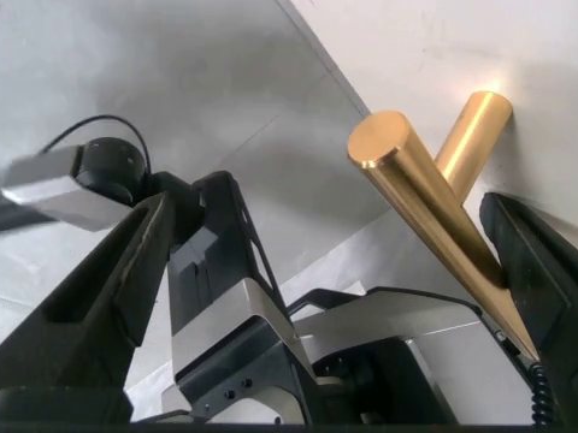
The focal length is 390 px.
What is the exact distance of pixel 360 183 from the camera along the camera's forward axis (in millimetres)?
830

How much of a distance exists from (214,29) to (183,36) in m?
0.046

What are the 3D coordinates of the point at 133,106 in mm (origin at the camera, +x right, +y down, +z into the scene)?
(-249, -177, 635)

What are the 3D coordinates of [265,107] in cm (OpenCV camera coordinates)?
(-3.9, -18.4, 66.5)

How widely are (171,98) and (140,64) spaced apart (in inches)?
2.61

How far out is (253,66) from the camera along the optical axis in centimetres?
60.6

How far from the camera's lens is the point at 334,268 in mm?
1002

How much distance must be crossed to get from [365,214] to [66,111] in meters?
0.621

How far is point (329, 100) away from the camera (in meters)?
0.668

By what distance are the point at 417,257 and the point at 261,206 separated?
355 mm

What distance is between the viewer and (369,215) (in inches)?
36.09

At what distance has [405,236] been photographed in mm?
889

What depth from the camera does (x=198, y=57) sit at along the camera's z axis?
1.919ft

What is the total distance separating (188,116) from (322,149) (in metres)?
0.249

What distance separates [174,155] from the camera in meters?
0.712

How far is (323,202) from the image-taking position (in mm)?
857

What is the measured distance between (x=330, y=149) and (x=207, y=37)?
298 mm

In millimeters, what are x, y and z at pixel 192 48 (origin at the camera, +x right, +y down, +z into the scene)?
(-141, -245, 575)
